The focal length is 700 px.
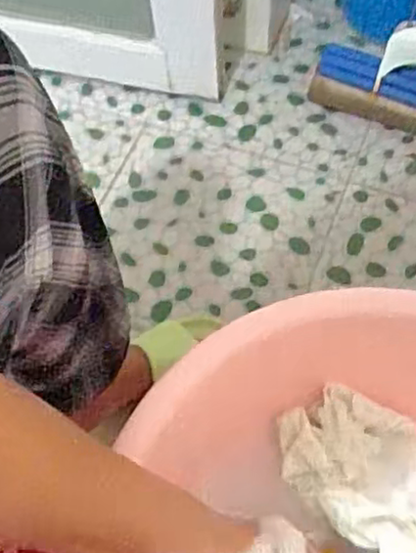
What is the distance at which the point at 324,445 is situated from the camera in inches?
22.48

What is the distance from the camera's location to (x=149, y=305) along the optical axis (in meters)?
0.862

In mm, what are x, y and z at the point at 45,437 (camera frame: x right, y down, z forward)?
(-80, 79, 346)

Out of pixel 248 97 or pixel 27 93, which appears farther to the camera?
pixel 248 97

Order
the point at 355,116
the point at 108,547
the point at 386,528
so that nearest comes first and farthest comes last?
the point at 108,547, the point at 386,528, the point at 355,116

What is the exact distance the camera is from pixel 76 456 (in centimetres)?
35.3

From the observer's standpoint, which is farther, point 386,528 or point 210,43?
point 210,43

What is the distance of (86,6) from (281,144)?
1.073 ft

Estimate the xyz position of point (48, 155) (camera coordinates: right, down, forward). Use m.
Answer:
(-0.099, -0.075, 0.438)

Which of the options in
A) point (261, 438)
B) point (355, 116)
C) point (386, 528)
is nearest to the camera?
point (386, 528)

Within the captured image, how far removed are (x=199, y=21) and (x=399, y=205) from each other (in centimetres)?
36.7

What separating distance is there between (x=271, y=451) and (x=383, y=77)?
1.871 feet

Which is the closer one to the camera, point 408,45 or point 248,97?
point 408,45

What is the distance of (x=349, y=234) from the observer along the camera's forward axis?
0.912m

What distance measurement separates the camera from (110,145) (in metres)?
1.013

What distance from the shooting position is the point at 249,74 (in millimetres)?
1054

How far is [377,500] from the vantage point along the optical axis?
56.6cm

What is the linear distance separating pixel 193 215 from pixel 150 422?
18.10 inches

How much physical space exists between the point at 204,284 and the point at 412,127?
0.362 meters

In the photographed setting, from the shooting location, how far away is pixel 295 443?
57.8cm

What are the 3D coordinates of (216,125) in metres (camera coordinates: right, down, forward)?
(0.013, -0.217, 1.011)

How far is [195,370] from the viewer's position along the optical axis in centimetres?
51.8

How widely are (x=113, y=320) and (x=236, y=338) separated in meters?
0.131
